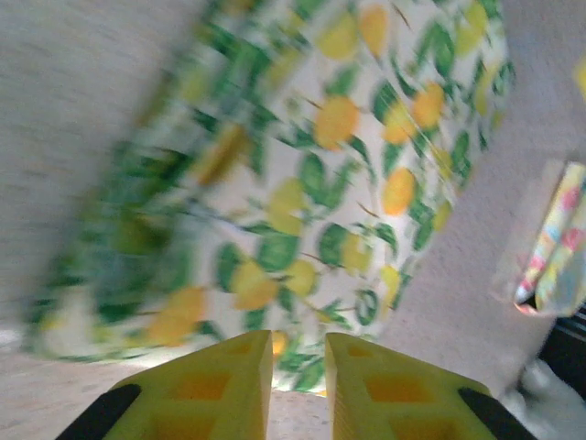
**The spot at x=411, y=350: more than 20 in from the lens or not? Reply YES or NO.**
NO.

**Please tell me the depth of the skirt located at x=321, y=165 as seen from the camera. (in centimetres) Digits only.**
15.2

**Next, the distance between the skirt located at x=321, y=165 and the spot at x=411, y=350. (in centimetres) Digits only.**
24.0

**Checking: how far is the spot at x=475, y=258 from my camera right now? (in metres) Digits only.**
0.342

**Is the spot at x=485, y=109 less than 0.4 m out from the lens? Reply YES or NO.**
YES.

